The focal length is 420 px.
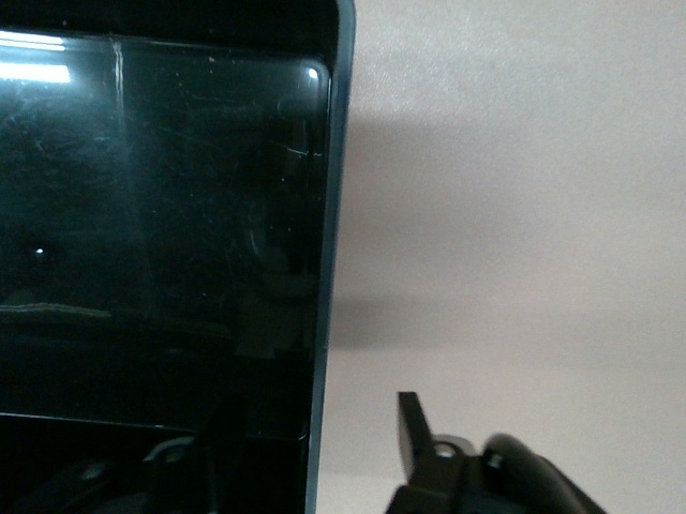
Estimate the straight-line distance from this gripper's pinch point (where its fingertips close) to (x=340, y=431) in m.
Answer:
0.11

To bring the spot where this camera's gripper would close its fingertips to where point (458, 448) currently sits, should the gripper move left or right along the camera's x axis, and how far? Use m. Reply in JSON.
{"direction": "right", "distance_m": 0.042}

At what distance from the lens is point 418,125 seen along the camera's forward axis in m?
0.20

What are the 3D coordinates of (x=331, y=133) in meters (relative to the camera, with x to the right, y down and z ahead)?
(-0.004, -0.034, 0.111)

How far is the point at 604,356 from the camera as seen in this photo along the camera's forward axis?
0.23m

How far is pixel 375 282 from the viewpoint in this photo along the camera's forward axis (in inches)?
8.81

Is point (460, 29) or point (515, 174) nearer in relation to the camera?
point (460, 29)

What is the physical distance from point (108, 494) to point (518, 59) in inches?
8.59

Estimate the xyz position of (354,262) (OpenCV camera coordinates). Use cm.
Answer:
(0.5, 0.2, 22.1)

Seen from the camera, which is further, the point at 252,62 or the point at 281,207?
the point at 281,207

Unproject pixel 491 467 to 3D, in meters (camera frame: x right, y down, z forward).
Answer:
(0.039, 0.056, 0.110)

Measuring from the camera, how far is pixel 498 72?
187mm

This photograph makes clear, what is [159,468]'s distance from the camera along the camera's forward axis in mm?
107

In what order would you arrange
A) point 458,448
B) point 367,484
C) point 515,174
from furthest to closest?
point 367,484 → point 515,174 → point 458,448

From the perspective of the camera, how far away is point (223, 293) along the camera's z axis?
0.23 meters

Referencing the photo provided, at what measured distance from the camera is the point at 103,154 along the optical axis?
0.670 ft

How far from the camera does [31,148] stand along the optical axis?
20.3 cm

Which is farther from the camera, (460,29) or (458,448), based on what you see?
(460,29)

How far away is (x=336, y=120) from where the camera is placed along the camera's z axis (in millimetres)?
108

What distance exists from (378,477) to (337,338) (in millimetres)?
107

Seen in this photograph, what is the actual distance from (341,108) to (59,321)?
0.23 m

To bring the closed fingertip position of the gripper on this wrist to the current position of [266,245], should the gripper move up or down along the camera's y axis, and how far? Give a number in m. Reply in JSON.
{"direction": "up", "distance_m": 0.067}

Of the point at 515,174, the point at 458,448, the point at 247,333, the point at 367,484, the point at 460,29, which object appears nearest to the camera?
the point at 458,448

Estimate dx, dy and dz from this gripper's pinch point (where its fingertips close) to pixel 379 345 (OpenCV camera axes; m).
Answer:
(0.030, -0.010, 0.073)

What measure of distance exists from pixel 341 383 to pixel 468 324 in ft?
0.27

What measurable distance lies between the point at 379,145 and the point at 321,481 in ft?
0.72

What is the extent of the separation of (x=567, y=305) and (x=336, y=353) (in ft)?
0.43
